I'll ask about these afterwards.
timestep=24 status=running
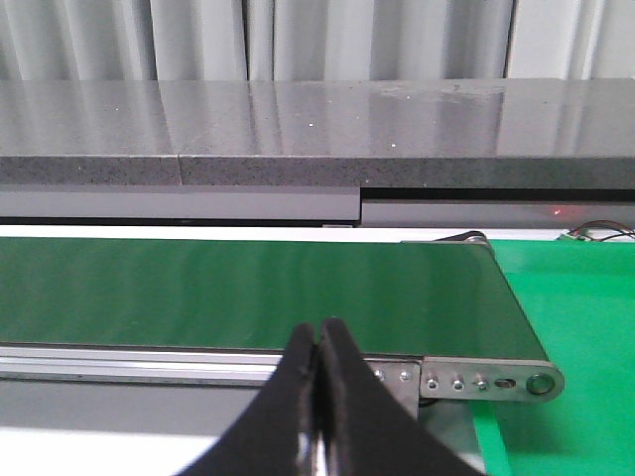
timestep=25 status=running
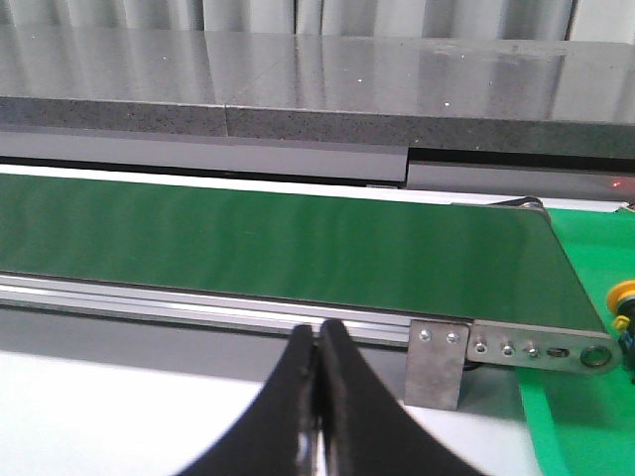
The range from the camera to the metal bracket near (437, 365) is 29.9 cm.
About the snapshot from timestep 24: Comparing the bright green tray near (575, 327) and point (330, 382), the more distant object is the bright green tray near (575, 327).
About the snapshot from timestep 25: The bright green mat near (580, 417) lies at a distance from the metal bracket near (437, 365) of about 9.7 cm.
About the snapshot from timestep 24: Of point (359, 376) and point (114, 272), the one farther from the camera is point (114, 272).
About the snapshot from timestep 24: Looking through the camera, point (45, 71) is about 121.4 cm away.
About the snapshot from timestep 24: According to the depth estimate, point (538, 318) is 43.5 cm from the camera.
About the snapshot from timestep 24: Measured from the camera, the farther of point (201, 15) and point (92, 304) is point (201, 15).
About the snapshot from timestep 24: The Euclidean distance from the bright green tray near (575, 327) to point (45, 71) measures 127.7 cm.
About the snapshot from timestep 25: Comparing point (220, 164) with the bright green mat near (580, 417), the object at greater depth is point (220, 164).
